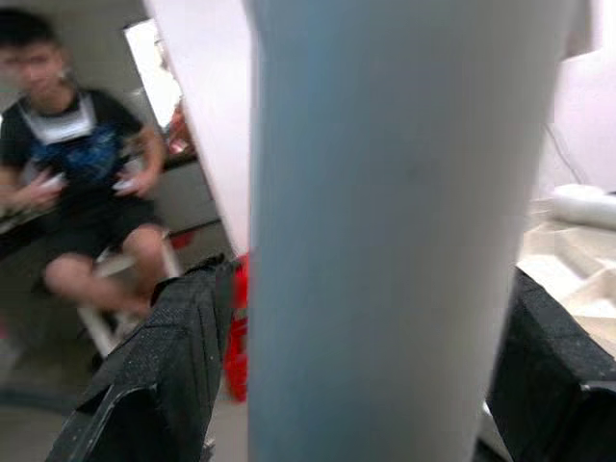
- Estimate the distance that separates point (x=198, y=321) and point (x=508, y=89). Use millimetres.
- Roughly 65 mm in a straight line.
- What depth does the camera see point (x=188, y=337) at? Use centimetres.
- 7.0 cm, roughly.
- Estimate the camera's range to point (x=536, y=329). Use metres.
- It's about 0.066 m away.
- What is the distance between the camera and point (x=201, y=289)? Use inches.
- That's 3.3 in.
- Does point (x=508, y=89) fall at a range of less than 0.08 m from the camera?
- Yes.
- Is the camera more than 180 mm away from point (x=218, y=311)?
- No.
